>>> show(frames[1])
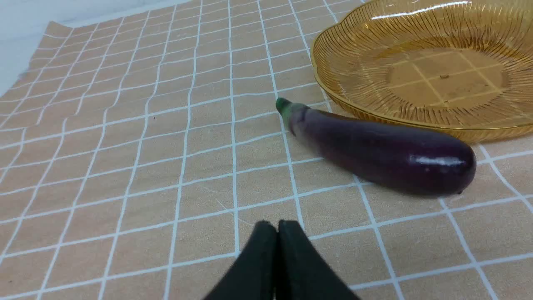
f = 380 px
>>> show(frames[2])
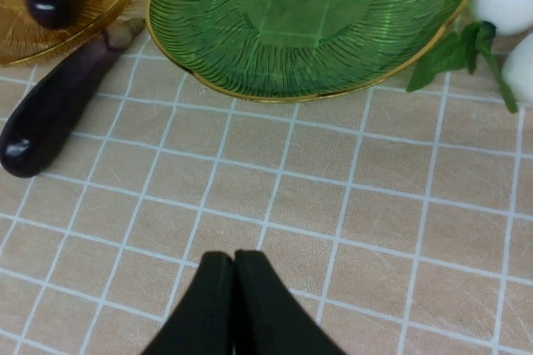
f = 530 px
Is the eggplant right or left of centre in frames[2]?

Left.

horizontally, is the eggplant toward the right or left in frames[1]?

Right.

